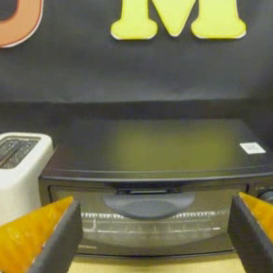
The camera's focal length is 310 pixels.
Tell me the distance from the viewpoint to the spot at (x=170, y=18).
approximately 71.2cm
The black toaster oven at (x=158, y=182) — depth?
approximately 36.0cm
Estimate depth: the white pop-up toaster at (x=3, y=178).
approximately 40.7cm
